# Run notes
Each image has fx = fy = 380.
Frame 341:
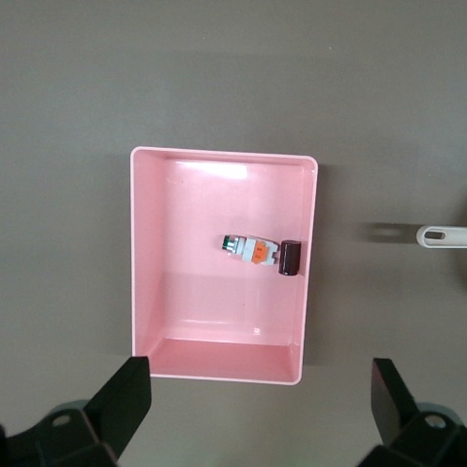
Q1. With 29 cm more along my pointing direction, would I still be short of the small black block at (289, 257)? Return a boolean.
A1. true

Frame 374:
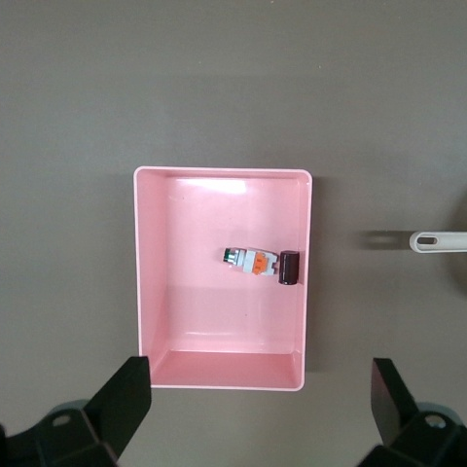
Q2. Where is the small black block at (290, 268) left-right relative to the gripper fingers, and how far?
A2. 1.9 cm right

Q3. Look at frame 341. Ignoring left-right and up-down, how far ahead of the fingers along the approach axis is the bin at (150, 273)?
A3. 39.9 cm

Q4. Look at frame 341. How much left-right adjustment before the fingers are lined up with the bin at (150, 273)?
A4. 19.1 cm left

